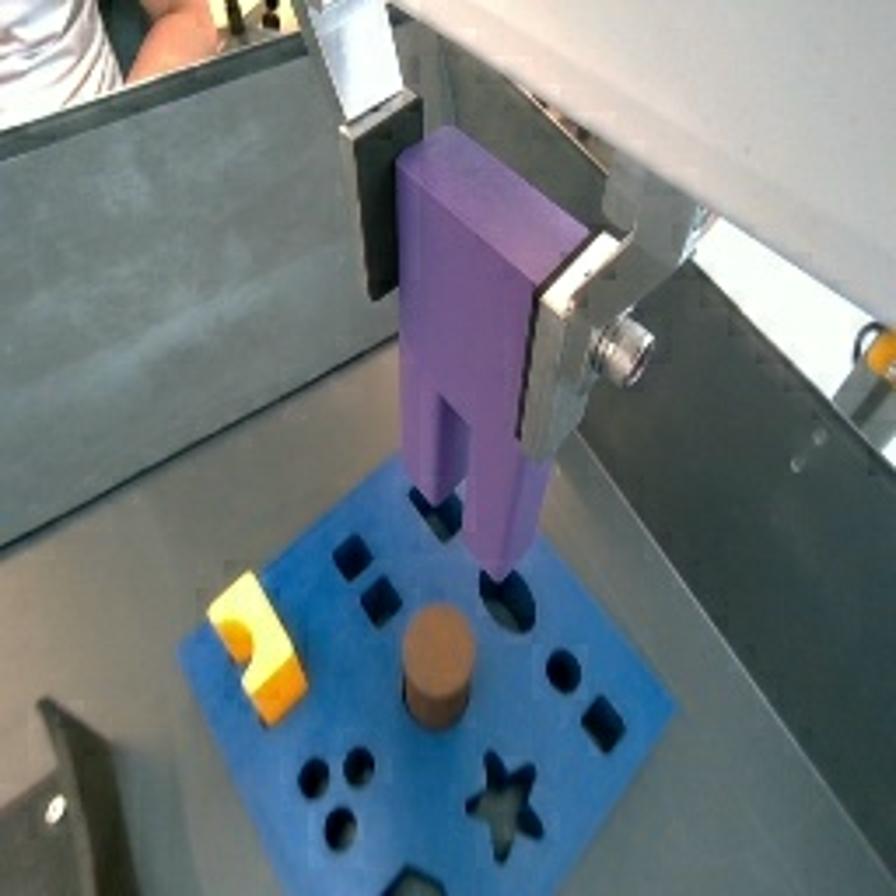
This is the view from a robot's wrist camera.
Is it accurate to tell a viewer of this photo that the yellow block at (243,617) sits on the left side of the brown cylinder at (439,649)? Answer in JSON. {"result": "yes"}
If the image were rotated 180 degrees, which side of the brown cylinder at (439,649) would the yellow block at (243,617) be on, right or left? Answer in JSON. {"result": "right"}
